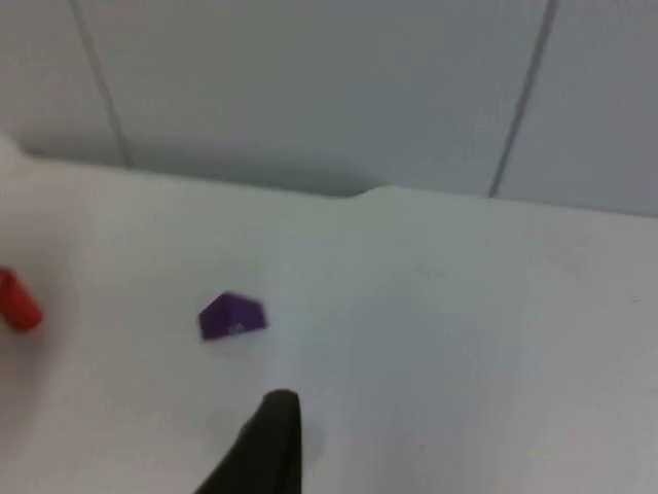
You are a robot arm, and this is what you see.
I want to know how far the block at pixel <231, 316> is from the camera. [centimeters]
approx. 54.9 cm
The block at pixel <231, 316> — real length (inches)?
approx. 2.4 in
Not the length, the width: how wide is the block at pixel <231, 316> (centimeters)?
approx. 4.0 cm
